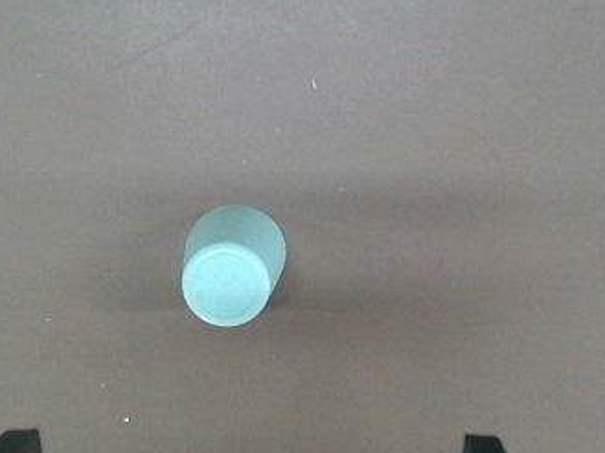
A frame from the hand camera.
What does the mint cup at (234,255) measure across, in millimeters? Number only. 63
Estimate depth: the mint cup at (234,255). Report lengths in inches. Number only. 17.6
